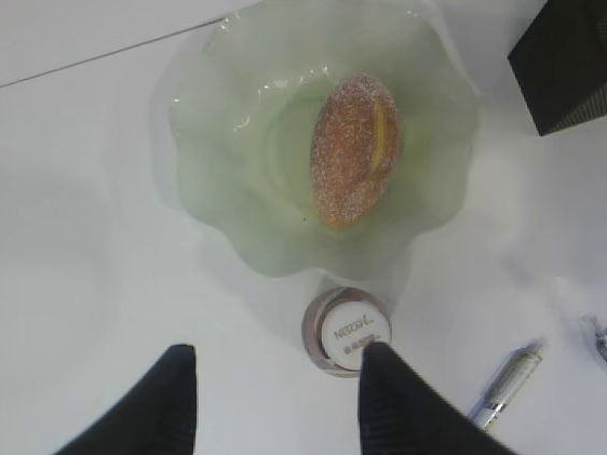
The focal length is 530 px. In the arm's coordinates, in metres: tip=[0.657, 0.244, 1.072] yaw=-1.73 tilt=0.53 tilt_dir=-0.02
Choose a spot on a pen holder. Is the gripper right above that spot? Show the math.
Pen holder: pixel (561, 59)
Spot straight below the gripper: (303, 343)
Gap right in the image ~ 0.174 m
Gap up in the image ~ 0.191 m
Image right, in the arm's axes = (cos(yaw), sin(yaw)) = (cos(-1.73), sin(-1.73)) = (-0.159, -0.987)
Image up, in the arm's axes = (-sin(yaw), cos(yaw)) = (0.987, -0.159)
Move = gap right * image right + gap up * image up = 0.174 * (-0.159, -0.987) + 0.191 * (0.987, -0.159) = (0.161, -0.202) m
New position = tip + move = (0.657, 0.244) + (0.161, -0.202) = (0.818, 0.042) m
Length of the move = sqrt(0.161**2 + (-0.202)**2) = 0.258 m
Lined up (within 0.02 m)? 0.258 >= 0.02, so no
